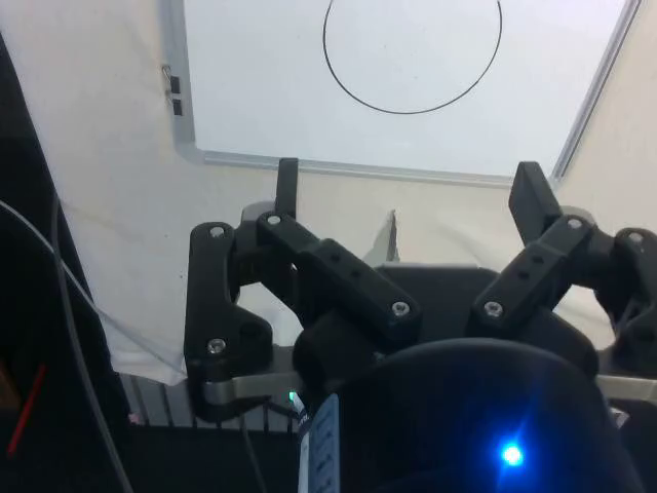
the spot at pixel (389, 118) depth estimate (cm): 61
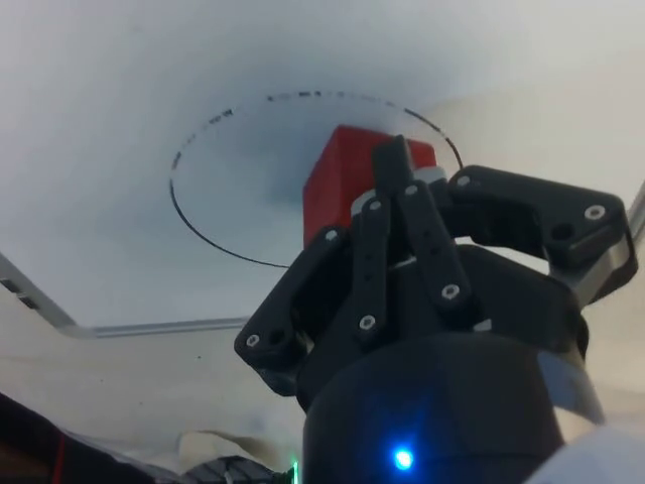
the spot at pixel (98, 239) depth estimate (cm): 37
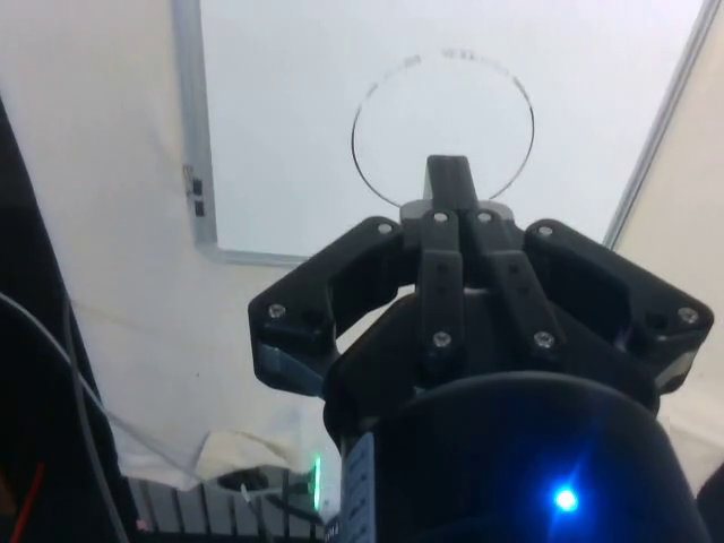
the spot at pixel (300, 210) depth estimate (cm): 64
